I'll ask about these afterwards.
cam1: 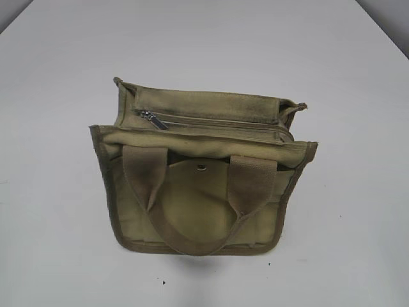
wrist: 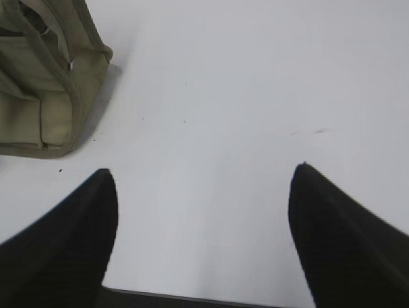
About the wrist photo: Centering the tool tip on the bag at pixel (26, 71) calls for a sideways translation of 15 centimetres left.
